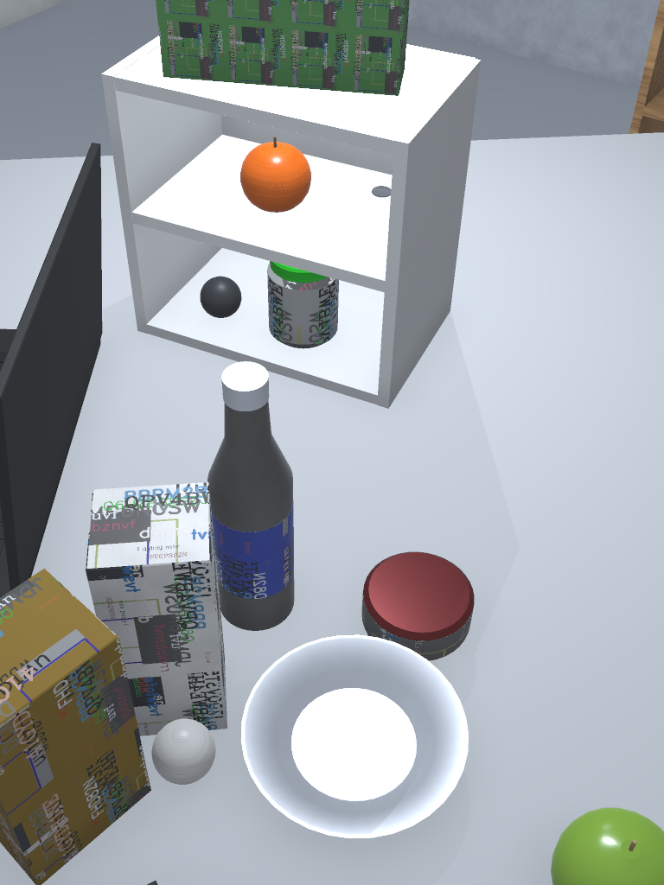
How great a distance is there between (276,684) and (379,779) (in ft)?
0.33

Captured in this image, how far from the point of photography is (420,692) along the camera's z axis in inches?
28.94

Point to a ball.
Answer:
(183,751)

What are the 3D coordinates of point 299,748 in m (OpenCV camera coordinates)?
(-0.023, 0.214, 0.710)

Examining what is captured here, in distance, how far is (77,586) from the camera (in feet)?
2.67

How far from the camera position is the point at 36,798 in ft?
1.93

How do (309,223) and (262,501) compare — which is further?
(309,223)

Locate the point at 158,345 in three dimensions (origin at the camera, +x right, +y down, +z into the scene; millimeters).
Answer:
(-178, -100, 1044)

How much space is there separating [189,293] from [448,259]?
0.917ft

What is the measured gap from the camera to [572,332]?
107.3cm

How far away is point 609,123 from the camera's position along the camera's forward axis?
3.51 meters

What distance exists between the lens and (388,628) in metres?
0.75

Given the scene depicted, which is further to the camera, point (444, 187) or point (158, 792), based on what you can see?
point (444, 187)

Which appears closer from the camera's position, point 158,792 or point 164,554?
point 164,554

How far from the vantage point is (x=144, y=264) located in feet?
3.31

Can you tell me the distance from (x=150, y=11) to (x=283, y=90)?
3.69 m

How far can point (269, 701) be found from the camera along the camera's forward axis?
2.375 feet

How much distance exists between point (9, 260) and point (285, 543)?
1.970ft
